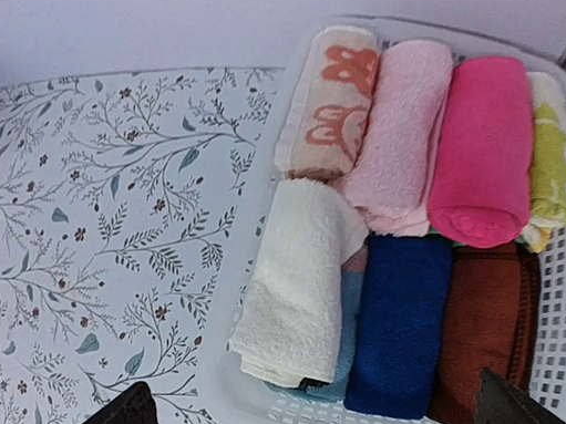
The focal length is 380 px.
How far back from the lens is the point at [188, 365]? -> ~0.33 m
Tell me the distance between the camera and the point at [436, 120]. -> ~0.26 m
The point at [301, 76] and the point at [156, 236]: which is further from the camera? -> the point at [156, 236]
